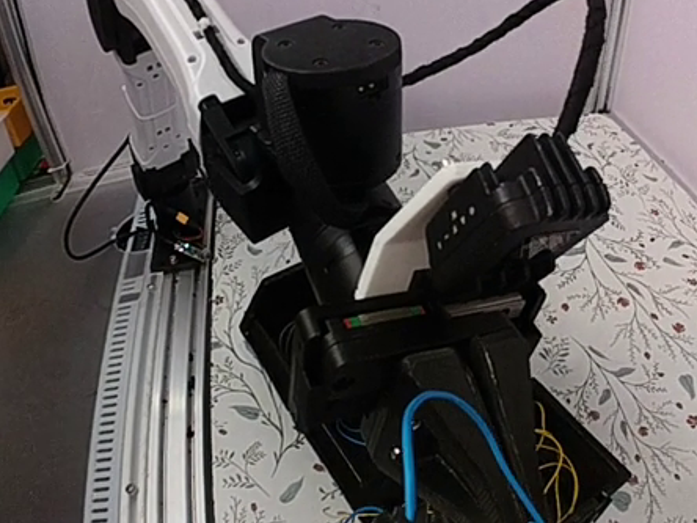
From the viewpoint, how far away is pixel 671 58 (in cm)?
71.0

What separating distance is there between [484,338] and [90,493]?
17.91 inches

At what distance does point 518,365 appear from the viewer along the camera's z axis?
6.95 inches

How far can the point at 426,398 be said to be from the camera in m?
0.160

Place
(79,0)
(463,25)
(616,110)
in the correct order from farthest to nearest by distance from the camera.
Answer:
(616,110)
(463,25)
(79,0)

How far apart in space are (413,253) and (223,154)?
14.1 cm

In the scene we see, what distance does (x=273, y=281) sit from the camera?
1.766 feet

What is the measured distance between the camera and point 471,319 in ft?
0.611

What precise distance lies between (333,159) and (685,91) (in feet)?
2.487

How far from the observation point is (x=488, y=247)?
132mm

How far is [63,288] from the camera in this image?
672 mm

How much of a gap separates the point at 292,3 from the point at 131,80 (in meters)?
0.378

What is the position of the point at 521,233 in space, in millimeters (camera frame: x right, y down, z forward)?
(41, -7, 123)

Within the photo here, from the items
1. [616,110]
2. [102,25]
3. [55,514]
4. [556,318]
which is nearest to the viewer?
[102,25]

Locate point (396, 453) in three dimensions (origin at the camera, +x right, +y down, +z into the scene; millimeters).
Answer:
(17, 72, 191)

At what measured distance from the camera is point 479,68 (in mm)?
878

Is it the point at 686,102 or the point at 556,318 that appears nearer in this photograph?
the point at 556,318

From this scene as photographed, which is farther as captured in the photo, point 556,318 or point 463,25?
point 463,25

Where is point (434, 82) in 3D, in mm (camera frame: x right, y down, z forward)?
(145, -312, 888)

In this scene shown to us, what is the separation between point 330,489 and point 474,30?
74.1 cm

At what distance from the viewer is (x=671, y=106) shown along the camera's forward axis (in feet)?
2.439

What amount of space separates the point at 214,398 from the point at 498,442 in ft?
1.377

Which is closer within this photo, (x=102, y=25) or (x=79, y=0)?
(x=102, y=25)
